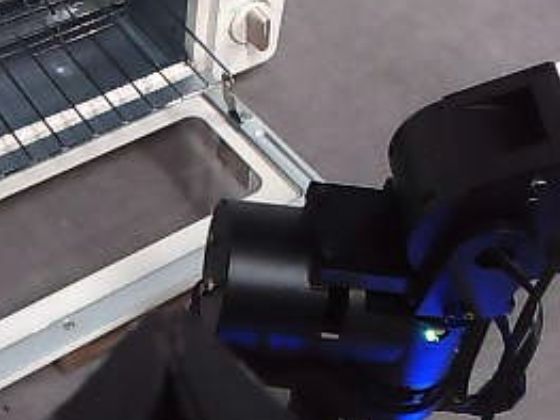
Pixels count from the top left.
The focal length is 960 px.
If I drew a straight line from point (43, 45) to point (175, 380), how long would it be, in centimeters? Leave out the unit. 66.4
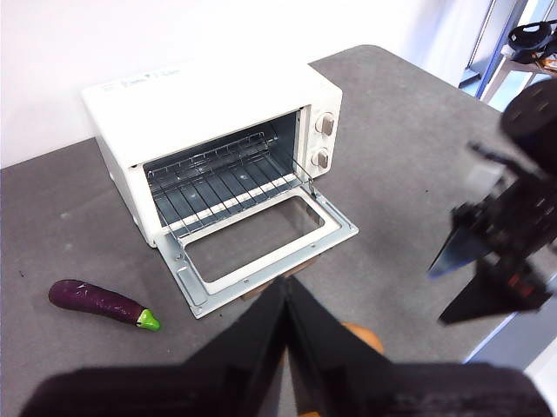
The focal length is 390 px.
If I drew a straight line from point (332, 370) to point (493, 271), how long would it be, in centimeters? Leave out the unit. 36.8
